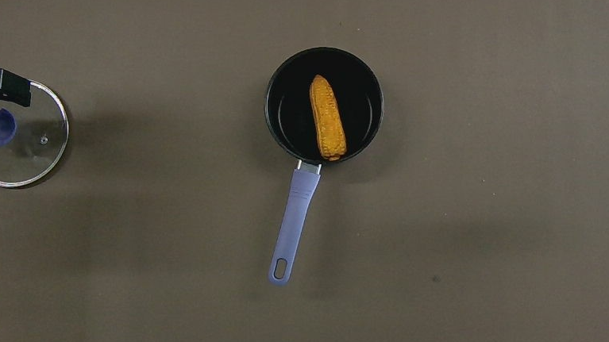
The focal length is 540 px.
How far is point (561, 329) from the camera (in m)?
0.822
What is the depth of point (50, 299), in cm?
81.9
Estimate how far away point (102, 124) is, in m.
0.853
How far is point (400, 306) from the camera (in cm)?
83.5
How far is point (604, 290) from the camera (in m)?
0.837
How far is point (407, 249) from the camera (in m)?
0.841
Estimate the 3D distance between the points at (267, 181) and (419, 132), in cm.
24.9
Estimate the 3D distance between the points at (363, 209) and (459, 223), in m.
0.150
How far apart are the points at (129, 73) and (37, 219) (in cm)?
26.6
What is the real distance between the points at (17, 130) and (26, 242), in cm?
17.3
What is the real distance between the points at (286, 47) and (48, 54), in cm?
38.3
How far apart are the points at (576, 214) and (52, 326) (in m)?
0.818
